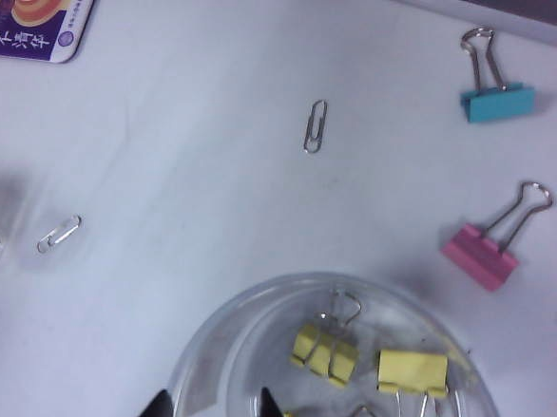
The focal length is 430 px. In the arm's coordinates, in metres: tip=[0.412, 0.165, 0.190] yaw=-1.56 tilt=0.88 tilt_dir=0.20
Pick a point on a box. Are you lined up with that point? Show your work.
Box: pixel (262, 293)
Going straight down, the gripper lands at: (291, 381)
Gap right in the picture ≈ -0.013 m
Gap up in the picture ≈ 0.038 m
Picture right, in the arm's axes = (cos(yaw), sin(yaw)) = (cos(-1.56), sin(-1.56)) = (0.011, -1.000)
Picture up, in the arm's axes = (-sin(yaw), cos(yaw)) = (1.000, 0.011)
Move = gap right × picture right + gap up × picture up = -0.013 × (0.011, -1.000) + 0.038 × (1.000, 0.011) = (0.038, 0.013) m
New position = tip + move = (0.412, 0.165) + (0.038, 0.013) = (0.450, 0.178) m
Length of the move = √(0.038² + 0.013²) = 0.040 m
Lined up (within 0.02 m)? 0.040 ≥ 0.02, so no
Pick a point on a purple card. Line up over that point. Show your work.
Purple card: pixel (16, 25)
Going straight down, the gripper lands at: (291, 381)
Gap right in the picture ≈ -0.173 m
Gap up in the picture ≈ 0.210 m
Picture right, in the arm's axes = (cos(yaw), sin(yaw)) = (cos(-1.56), sin(-1.56)) = (0.011, -1.000)
Picture up, in the arm's axes = (-sin(yaw), cos(yaw)) = (1.000, 0.011)
Move = gap right × picture right + gap up × picture up = -0.173 × (0.011, -1.000) + 0.210 × (1.000, 0.011) = (0.208, 0.175) m
New position = tip + move = (0.412, 0.165) + (0.208, 0.175) = (0.620, 0.340) m
Length of the move = √(0.208² + 0.175²) = 0.272 m
Lined up already (within 0.02 m)? 0.272 ≥ 0.02, so no
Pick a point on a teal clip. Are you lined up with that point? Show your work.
Teal clip: pixel (495, 100)
Going straight down, the gripper lands at: (291, 381)
Gap right in the picture ≈ 0.091 m
Gap up in the picture ≈ 0.117 m
Picture right, in the arm's axes = (cos(yaw), sin(yaw)) = (cos(-1.56), sin(-1.56)) = (0.011, -1.000)
Picture up, in the arm's axes = (-sin(yaw), cos(yaw)) = (1.000, 0.011)
Move = gap right × picture right + gap up × picture up = 0.091 × (0.011, -1.000) + 0.117 × (1.000, 0.011) = (0.118, -0.090) m
New position = tip + move = (0.412, 0.165) + (0.118, -0.090) = (0.530, 0.075) m
Length of the move = √(0.118² + (-0.090)²) = 0.148 m
Lined up (within 0.02 m)? 0.148 ≥ 0.02, so no
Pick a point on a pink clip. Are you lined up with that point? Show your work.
Pink clip: pixel (481, 253)
Going straight down, the gripper lands at: (291, 381)
Gap right in the picture ≈ 0.081 m
Gap up in the picture ≈ 0.052 m
Picture right, in the arm's axes = (cos(yaw), sin(yaw)) = (cos(-1.56), sin(-1.56)) = (0.011, -1.000)
Picture up, in the arm's axes = (-sin(yaw), cos(yaw)) = (1.000, 0.011)
Move = gap right × picture right + gap up × picture up = 0.081 × (0.011, -1.000) + 0.052 × (1.000, 0.011) = (0.053, -0.080) m
New position = tip + move = (0.412, 0.165) + (0.053, -0.080) = (0.465, 0.085) m
Length of the move = √(0.053² + (-0.080)²) = 0.096 m
Lined up (within 0.02 m)? 0.096 ≥ 0.02, so no
